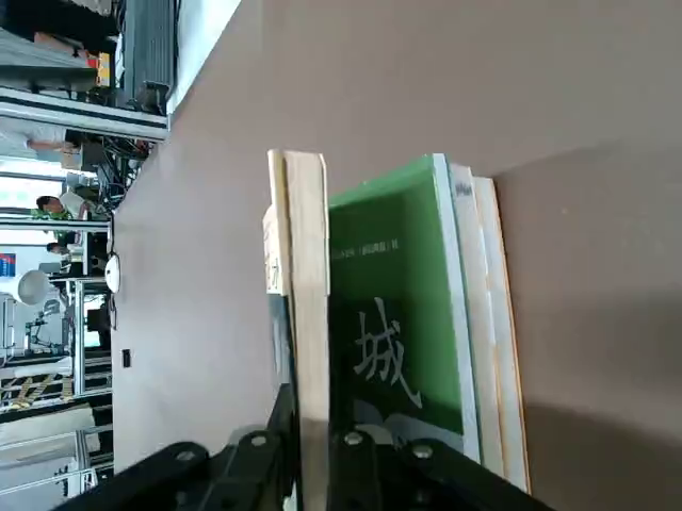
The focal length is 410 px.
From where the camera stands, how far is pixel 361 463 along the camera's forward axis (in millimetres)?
97

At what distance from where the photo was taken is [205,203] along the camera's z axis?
607mm

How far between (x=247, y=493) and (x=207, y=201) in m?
0.559

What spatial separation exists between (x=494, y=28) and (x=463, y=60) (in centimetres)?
2.1

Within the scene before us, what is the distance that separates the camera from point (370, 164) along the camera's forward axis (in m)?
0.280

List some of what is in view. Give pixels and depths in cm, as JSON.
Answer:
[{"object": "green-and-white book", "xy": [388, 310], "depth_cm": 19.6}]

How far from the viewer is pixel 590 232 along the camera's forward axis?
162 mm

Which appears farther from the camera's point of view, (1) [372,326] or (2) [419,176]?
(1) [372,326]

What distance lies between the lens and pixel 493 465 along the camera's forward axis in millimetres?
165

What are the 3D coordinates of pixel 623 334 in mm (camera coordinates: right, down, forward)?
(105, 29, 152)

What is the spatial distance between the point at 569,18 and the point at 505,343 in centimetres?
14.0

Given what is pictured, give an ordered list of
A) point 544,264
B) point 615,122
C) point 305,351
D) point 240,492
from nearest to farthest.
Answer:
point 240,492, point 305,351, point 615,122, point 544,264

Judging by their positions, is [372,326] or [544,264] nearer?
[544,264]

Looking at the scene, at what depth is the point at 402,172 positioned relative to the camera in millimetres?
184

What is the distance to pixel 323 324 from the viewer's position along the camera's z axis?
0.133 m

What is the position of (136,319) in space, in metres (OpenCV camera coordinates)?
(-0.568, 0.173, 1.136)

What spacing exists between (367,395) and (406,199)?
0.103 meters

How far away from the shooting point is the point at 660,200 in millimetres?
143
